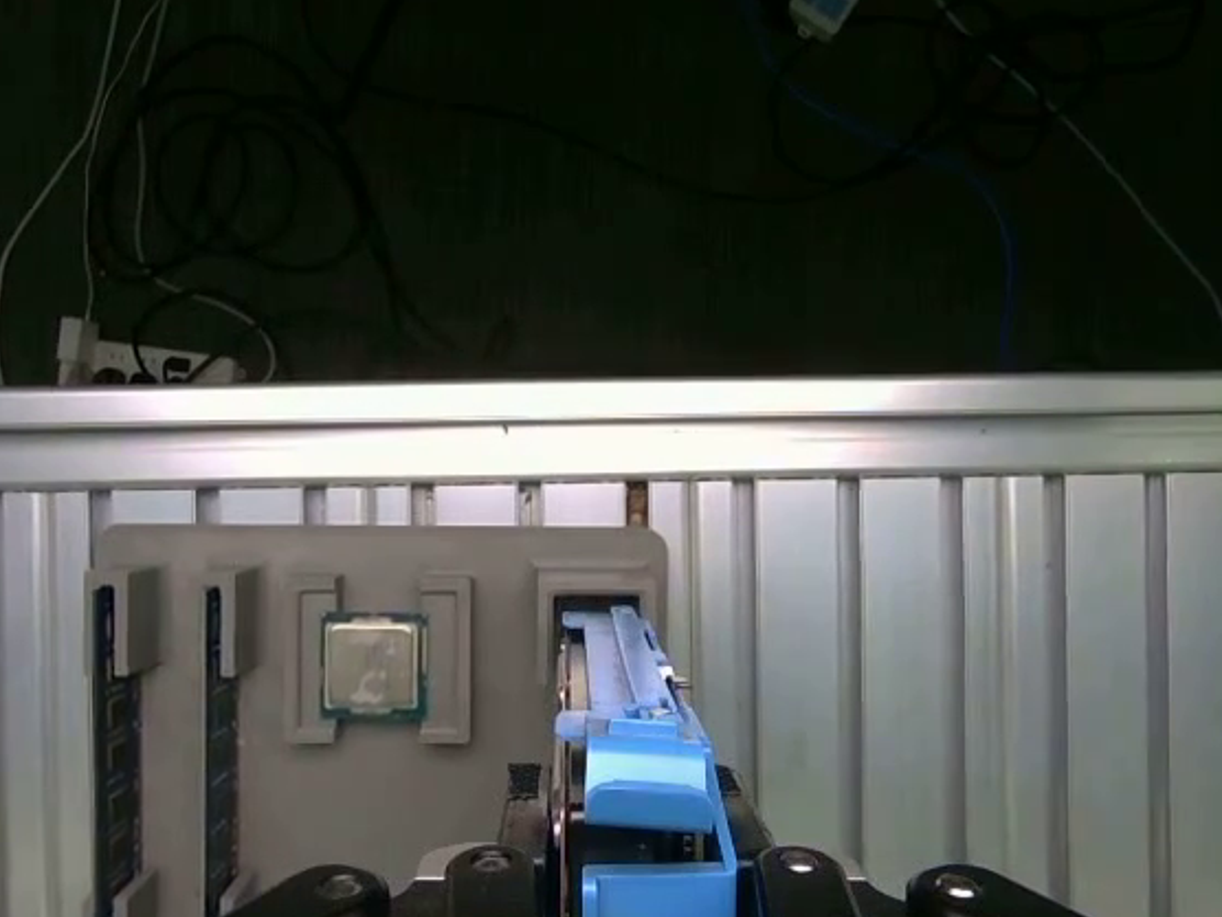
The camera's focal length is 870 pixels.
If the image were rotated 180 degrees, which side of the disk at (x=620, y=665) would the processor chip at (x=374, y=665) be on, left or right?
right
Approaching the processor chip at (x=374, y=665) to sweep it apart from the disk at (x=620, y=665): come at it from the left or right, in camera terms?
right
If the rule is 'grab the processor chip at (x=374, y=665) unless it is closer to the camera than the disk at (x=620, y=665)', should the processor chip at (x=374, y=665) be grabbed?
yes
